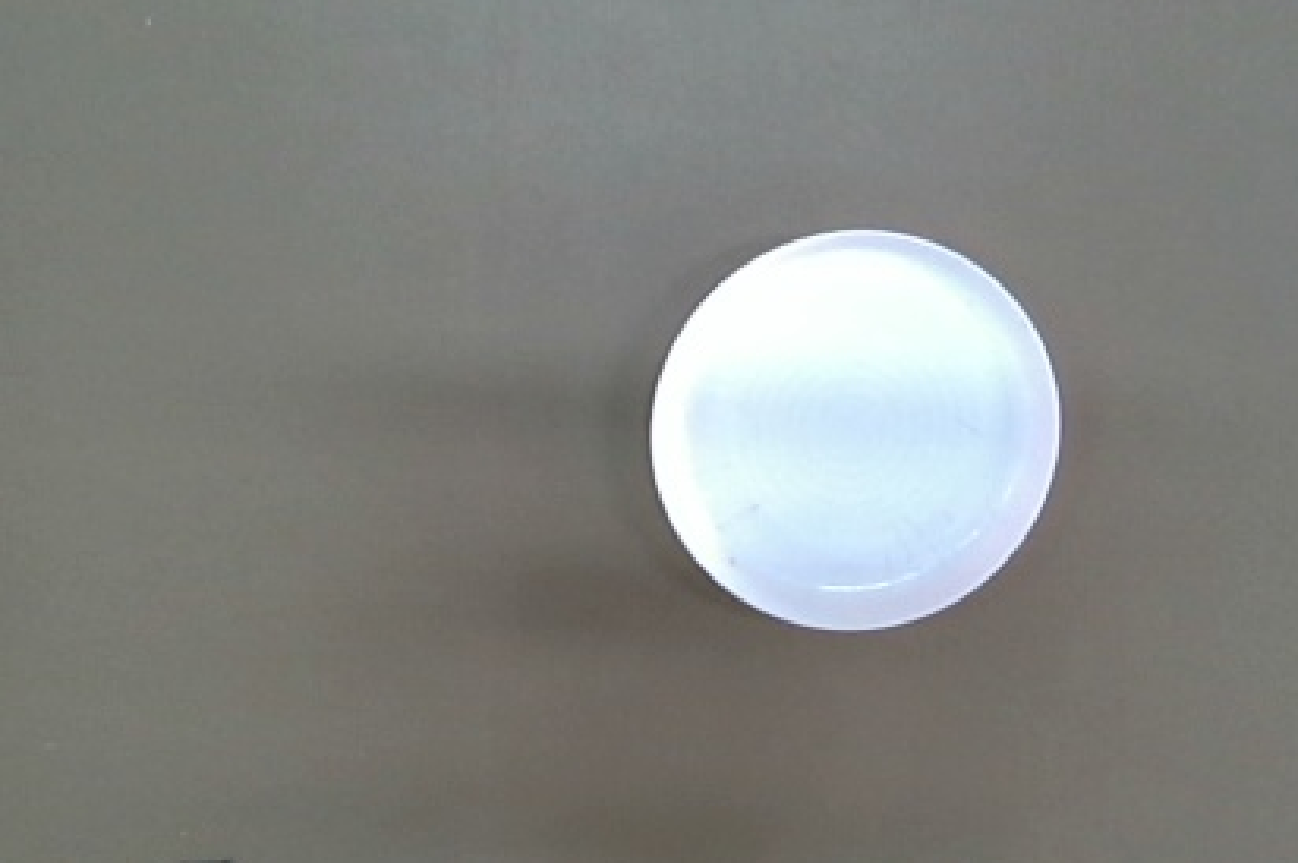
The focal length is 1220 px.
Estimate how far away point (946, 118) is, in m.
0.54
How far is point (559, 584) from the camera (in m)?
0.58
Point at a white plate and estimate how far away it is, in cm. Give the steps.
Position in the image: (858, 392)
Edges: (653, 429), (1056, 429)
Apparent size = 1056 - 653 = 403 px
Actual size ≈ 18.5 cm
Distance from the camera = focal length × actual size / apparent size = 1220 × 18.5 / 403 = 56.0 cm
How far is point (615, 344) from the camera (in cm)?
56.1
